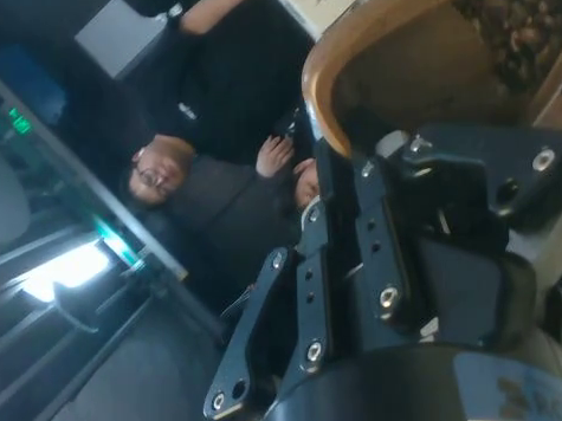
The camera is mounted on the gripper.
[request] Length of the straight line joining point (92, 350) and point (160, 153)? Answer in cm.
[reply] Roughly 137.5 cm
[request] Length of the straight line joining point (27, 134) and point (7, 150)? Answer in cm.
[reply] Roughly 15.3 cm
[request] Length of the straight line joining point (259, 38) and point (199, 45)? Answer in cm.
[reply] Roughly 17.8 cm
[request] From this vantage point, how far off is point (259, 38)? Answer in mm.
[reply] Roughly 2089 mm
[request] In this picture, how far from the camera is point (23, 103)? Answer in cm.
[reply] Roughly 430.7 cm
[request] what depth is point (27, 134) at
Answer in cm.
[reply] Roughly 429.2 cm
